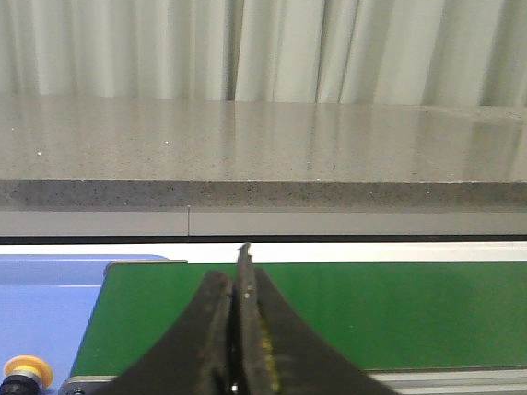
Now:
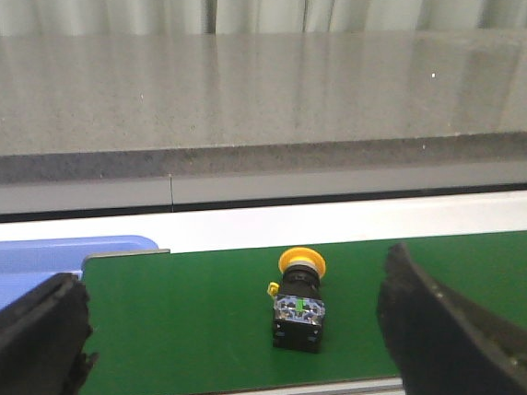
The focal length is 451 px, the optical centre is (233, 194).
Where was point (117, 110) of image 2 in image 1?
[143, 151]
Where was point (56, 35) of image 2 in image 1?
[90, 95]
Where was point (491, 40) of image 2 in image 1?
[493, 115]
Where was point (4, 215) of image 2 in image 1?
[30, 238]
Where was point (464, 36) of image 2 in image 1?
[467, 110]
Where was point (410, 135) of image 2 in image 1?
[415, 181]
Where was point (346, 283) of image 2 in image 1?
[355, 294]
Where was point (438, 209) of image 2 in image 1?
[445, 253]
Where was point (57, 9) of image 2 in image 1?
[93, 73]
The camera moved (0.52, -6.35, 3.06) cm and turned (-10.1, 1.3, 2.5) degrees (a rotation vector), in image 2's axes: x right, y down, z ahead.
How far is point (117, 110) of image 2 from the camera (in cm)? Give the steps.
Match in image 1: (143, 151)
Lens distortion: small
With the camera's turn undone = (143, 151) rotated by (10.1, -1.3, -2.5) degrees = (126, 73)
Disparity in y = 73 − 110 = -37 px
Pixels from centre = 73 − 194 = -121 px
Depth = (focal length × move down − pixels from centre × move ahead) / disparity = (451 × (-6.35) − (-121) × 3.06) / (-37) = (-2863.85 − (-370.26)) / (-37) = -2493.59 / (-37) = 67.4 cm
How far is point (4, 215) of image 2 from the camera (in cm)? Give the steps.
Match in image 1: (30, 238)
Lens distortion: small
With the camera's turn undone = (30, 238) rotated by (10.1, -1.3, -2.5) degrees = (19, 167)
Disparity in y = 167 − 215 = -48 px
Pixels from centre = 167 − 194 = -27 px
Depth = (focal length × move down − pixels from centre × move ahead) / disparity = (451 × (-6.35) − (-27) × 3.06) / (-48) = (-2863.85 − (-82.62)) / (-48) = -2781.23 / (-48) = 57.9 cm
